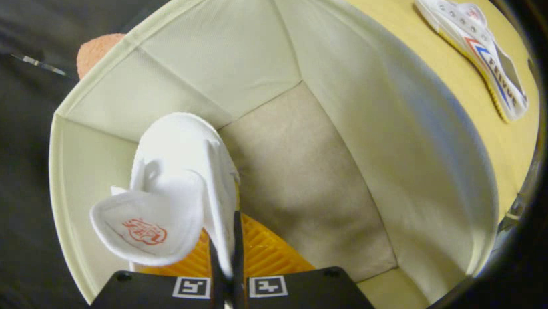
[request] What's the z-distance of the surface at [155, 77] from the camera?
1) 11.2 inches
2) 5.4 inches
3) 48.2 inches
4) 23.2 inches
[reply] 2
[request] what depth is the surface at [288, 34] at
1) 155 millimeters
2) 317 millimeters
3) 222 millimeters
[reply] 1
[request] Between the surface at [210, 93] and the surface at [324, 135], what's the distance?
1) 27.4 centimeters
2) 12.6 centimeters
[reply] 2
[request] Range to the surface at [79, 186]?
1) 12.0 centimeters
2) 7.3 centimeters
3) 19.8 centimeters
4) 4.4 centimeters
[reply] 1
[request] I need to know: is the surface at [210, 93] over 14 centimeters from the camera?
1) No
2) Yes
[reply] 2
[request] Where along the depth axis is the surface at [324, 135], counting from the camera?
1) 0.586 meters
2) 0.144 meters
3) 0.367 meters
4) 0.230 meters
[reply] 4
